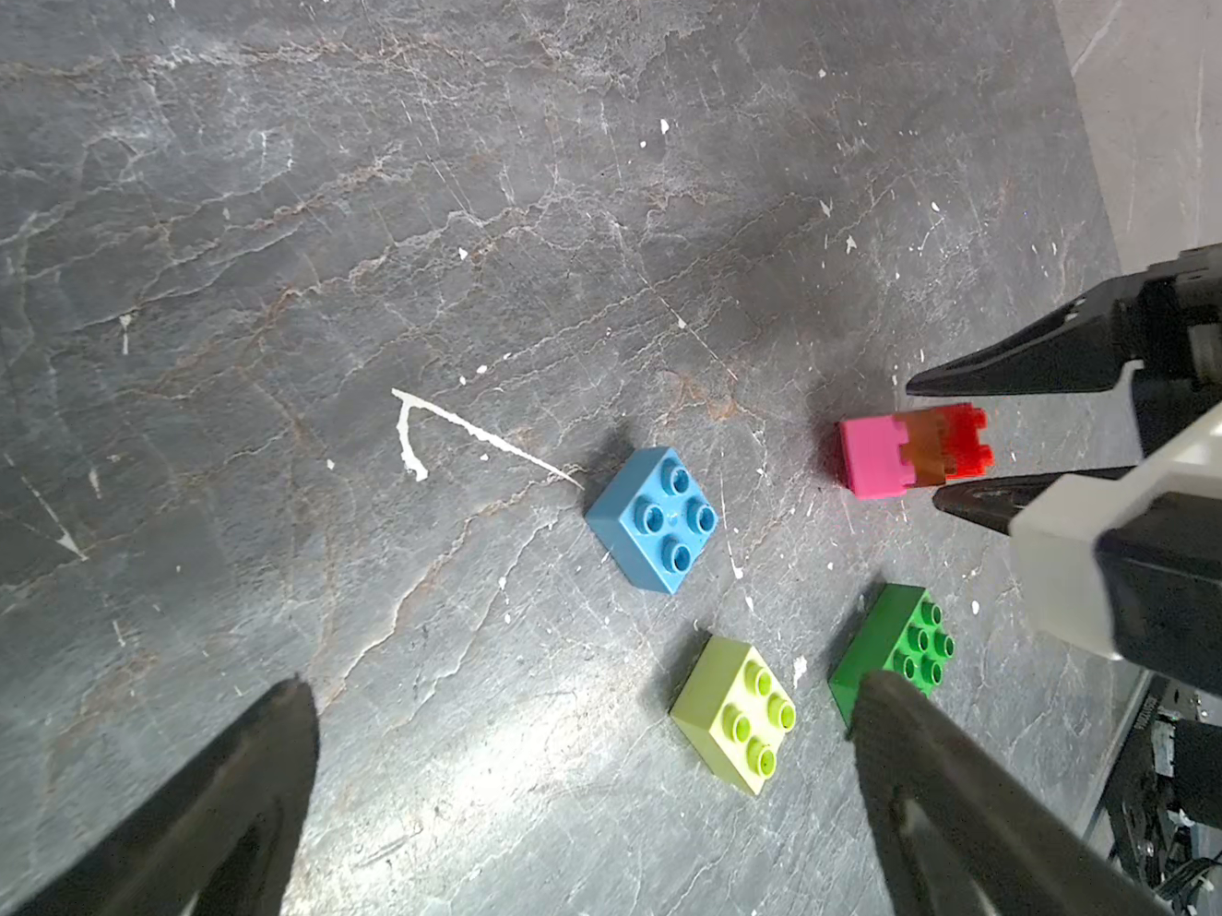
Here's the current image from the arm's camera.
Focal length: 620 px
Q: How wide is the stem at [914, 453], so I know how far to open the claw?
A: 0.031 meters
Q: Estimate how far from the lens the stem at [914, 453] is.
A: 0.273 meters
